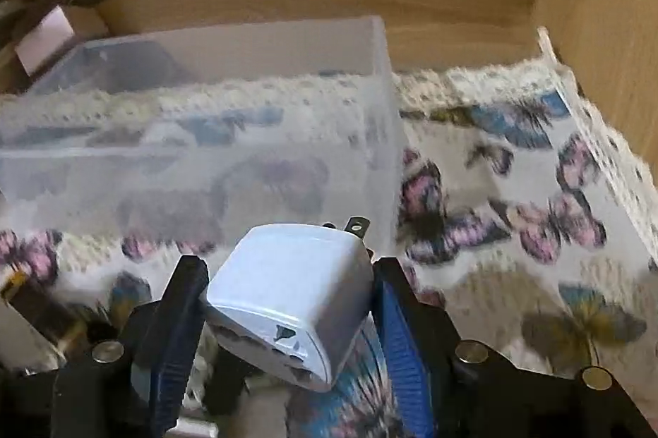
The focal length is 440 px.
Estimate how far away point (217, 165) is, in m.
0.202
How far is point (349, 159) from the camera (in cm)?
18.8
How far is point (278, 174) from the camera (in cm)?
20.0
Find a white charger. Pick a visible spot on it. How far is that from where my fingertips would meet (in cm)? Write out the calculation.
Where the fingertips would meet: pixel (290, 284), depth: about 12.9 cm
White charger: pixel (291, 293), depth: about 9.5 cm
Forward = object depth - fingertip depth = 9.5 - 12.9 = -3.4 cm
Right of the fingertips: about 0.0 cm
Down from the fingertips: about -0.8 cm
Distance = sqrt(forward^2 + right^2 + down^2) = sqrt((-3.4)^2 + 0.0^2 + (-0.8)^2) = 3.5 cm
